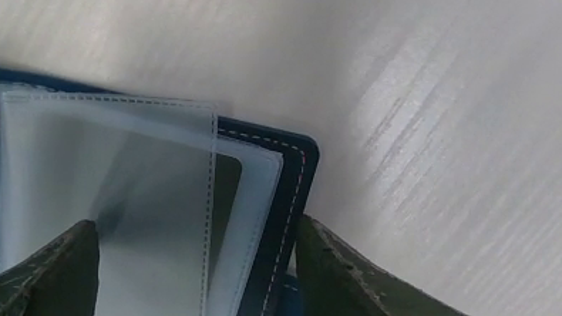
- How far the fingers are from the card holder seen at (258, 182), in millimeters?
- Approximately 21 millimeters
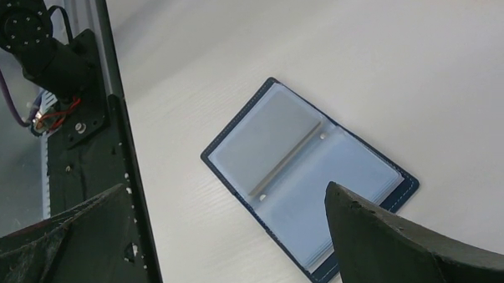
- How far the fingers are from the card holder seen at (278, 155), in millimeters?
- Approximately 133 millimeters
